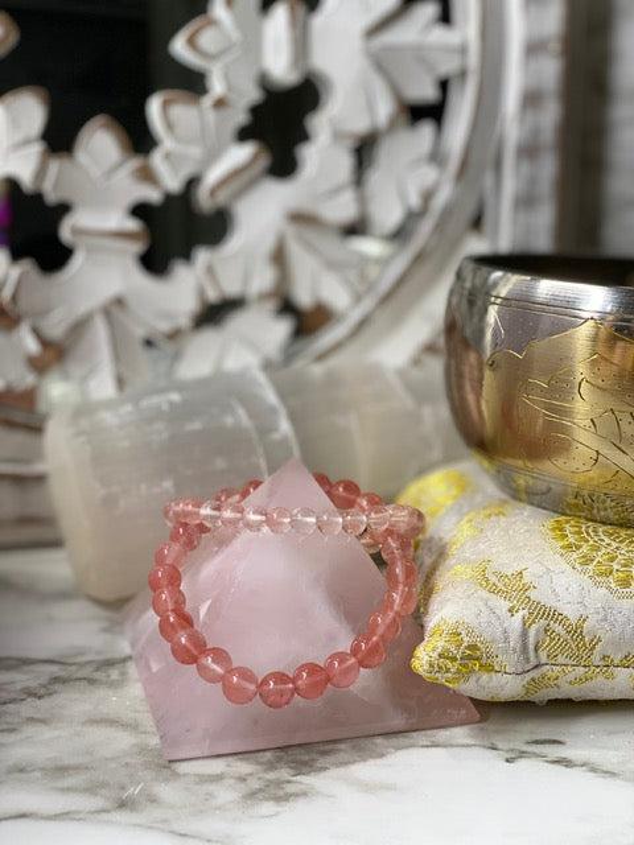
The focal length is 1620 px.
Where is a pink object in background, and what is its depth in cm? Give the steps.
Pixel: (281, 637)
Endpoints: (126, 610), (474, 708)
Span in pixels = √((474 - 126)² + (708 - 610)²) = 362 px
Actual span ≈ 8.7 cm
Distance = focal length × actual span / span in pixels = 1620 × 8.7 / 362 = 38.9 cm
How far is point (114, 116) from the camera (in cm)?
50.4
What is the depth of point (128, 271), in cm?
50.7
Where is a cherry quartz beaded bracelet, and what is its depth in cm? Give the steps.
Pixel: (283, 520)
Endpoints: (156, 613), (412, 557)
Span in pixels = √((412 - 156)² + (613 - 557)²) = 262 px
Actual span ≈ 6.3 cm
Distance = focal length × actual span / span in pixels = 1620 × 6.3 / 262 = 39.0 cm
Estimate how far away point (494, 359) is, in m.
0.407
